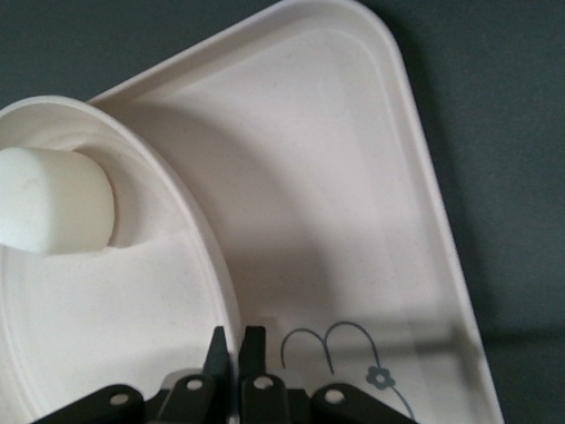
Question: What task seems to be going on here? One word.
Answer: Grasping

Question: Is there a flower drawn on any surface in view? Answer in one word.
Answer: Yes

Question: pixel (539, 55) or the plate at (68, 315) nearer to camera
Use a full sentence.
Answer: Looking at pixel (539, 55) and the plate at (68, 315), the camera sits closer to pixel (539, 55).

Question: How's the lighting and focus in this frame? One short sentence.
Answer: The lighting is dim with soft shadows, and the image is slightly soft but readable.

